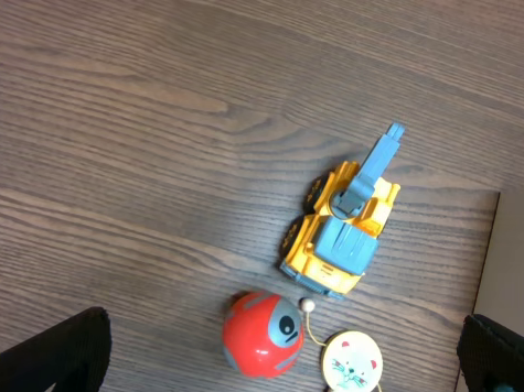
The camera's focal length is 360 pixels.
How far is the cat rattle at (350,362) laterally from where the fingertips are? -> Right: 5.0 centimeters
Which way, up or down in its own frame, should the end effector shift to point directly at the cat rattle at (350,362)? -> Down
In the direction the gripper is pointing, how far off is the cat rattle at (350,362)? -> 12.6 centimeters
